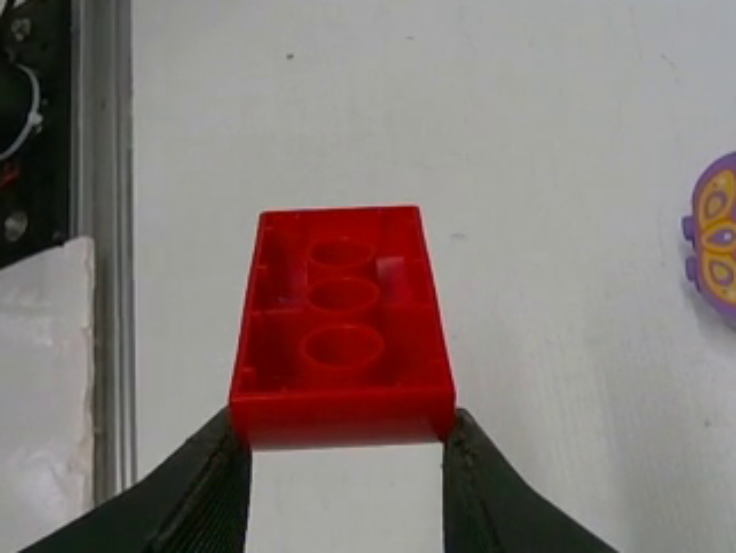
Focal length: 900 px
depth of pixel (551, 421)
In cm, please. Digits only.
36.5
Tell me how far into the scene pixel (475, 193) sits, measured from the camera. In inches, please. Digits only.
16.4
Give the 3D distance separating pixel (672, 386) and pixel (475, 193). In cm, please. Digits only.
12.8
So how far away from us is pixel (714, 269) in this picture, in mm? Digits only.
316
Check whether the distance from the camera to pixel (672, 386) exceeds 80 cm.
No
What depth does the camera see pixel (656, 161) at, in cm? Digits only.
37.3
